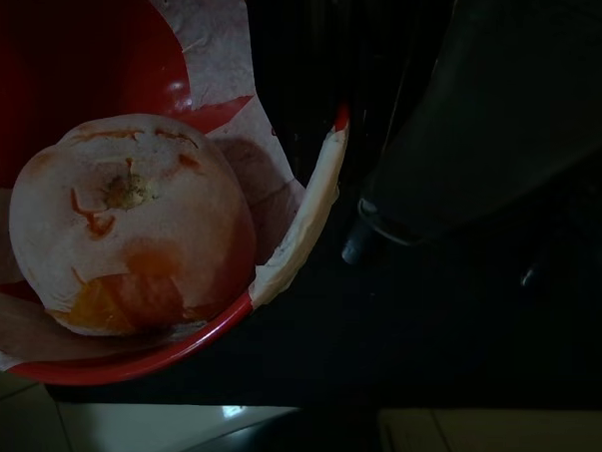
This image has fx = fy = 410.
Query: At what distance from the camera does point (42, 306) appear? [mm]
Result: About 106 millimeters.
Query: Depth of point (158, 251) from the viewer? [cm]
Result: About 8.8 centimeters.
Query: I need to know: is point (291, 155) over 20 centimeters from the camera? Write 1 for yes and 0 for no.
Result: 0
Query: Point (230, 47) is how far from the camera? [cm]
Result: About 12.5 centimeters.
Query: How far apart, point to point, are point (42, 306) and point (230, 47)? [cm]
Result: About 9.2 centimeters.
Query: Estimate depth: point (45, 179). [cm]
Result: About 9.5 centimeters.
